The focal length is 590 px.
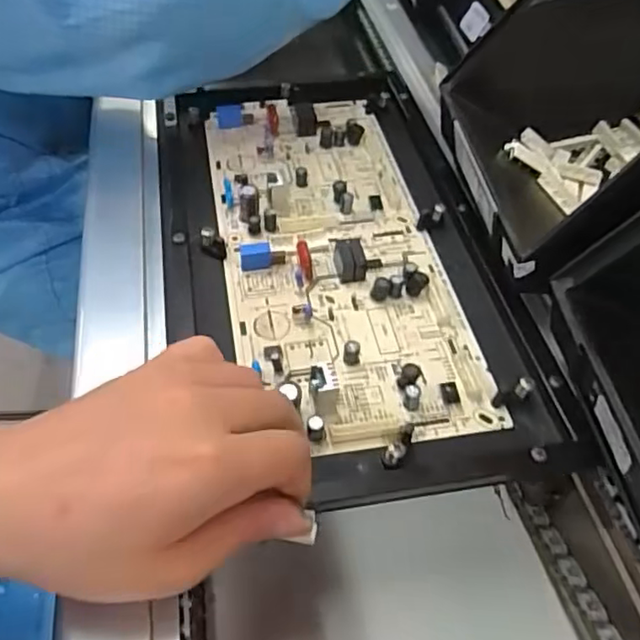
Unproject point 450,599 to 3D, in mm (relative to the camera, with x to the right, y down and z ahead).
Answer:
(75, 162, 353)

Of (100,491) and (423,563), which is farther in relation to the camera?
(423,563)

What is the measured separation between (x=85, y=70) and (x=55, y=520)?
1.008 ft

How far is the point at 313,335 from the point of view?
32.6cm

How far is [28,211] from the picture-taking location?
0.61 meters

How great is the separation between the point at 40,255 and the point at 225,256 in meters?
0.35

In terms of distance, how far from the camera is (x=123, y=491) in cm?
18.7

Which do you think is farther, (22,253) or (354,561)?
(22,253)

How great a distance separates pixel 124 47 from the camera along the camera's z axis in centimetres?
35.6

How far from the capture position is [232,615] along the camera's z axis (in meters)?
0.34

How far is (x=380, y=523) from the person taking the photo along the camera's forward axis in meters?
0.37

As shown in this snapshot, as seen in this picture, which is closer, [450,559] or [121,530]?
[121,530]

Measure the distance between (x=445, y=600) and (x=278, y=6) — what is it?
36.7 centimetres

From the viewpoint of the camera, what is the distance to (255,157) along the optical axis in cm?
42.1

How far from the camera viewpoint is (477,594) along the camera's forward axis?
35.7 centimetres

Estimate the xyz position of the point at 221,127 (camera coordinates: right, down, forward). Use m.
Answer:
(-0.076, -0.147, 0.442)

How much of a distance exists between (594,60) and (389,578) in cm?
34.8

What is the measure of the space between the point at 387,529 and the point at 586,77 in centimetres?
31.8

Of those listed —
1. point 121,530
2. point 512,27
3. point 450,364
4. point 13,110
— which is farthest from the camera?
point 13,110

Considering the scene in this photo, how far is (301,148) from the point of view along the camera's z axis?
1.404 ft

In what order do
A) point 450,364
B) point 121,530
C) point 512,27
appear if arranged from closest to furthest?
point 121,530 < point 450,364 < point 512,27

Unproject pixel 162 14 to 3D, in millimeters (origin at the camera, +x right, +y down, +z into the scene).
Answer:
(-92, -178, 334)

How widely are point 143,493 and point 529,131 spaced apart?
348mm
